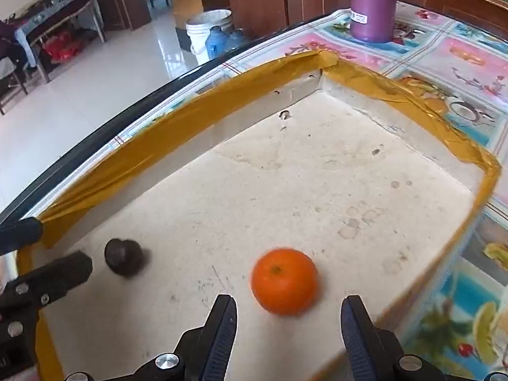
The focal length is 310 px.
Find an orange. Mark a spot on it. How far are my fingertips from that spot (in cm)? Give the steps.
Where the fingertips would meet: pixel (287, 308), depth: about 12.9 cm
Orange: pixel (283, 276), depth: about 15.1 cm
Ahead = object depth - fingertip depth = 15.1 - 12.9 = 2.2 cm
Right of the fingertips: about -0.2 cm
Down from the fingertips: about -1.0 cm
Distance = sqrt(ahead^2 + right^2 + down^2) = sqrt(2.2^2 + (-0.2)^2 + (-1.0)^2) = 2.4 cm
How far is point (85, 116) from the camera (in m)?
1.78
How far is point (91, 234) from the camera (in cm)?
20.7
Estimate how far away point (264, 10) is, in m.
1.27
